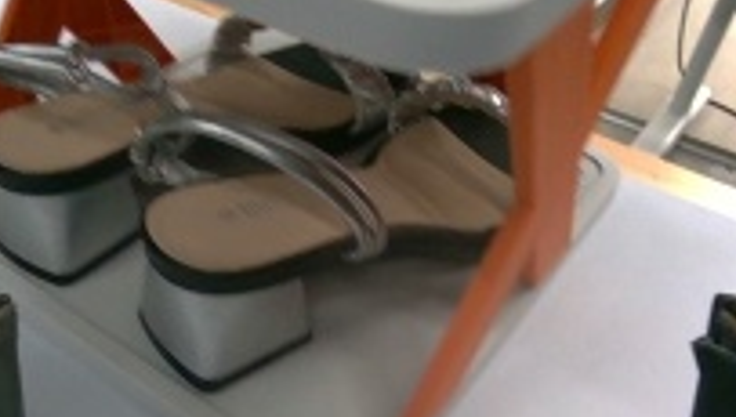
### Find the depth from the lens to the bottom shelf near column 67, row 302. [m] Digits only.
0.295

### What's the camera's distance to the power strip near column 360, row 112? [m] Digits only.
Not in this picture

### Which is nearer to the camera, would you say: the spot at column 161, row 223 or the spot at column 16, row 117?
spot at column 161, row 223

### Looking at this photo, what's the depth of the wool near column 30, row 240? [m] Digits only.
Wool not found

